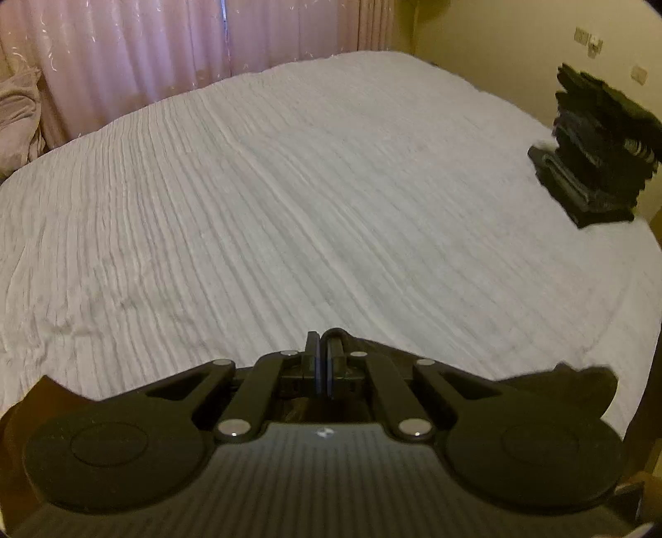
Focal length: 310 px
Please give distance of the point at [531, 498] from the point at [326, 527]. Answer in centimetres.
approx. 3.6 cm

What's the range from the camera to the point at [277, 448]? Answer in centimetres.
approx. 5.6 cm

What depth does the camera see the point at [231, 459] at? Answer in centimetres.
approx. 5.1 cm

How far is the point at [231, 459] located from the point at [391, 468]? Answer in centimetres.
approx. 3.1 cm

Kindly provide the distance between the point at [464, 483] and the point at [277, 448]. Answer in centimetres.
approx. 3.8 cm

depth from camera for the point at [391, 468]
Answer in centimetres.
approx. 5.0 cm

